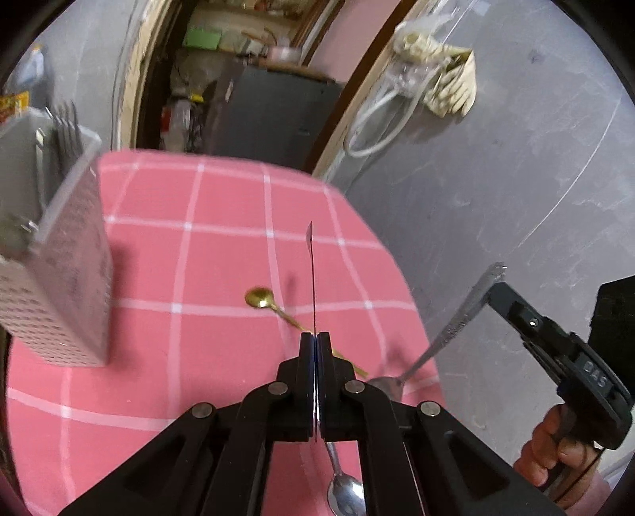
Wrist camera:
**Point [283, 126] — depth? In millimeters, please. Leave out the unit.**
993

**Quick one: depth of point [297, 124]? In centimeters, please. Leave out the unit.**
100.9

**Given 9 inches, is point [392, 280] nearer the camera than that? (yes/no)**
No.

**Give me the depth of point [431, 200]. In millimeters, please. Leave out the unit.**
639

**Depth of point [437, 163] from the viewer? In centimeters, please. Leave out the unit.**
59.9

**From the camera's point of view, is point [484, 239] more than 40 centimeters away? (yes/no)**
Yes.

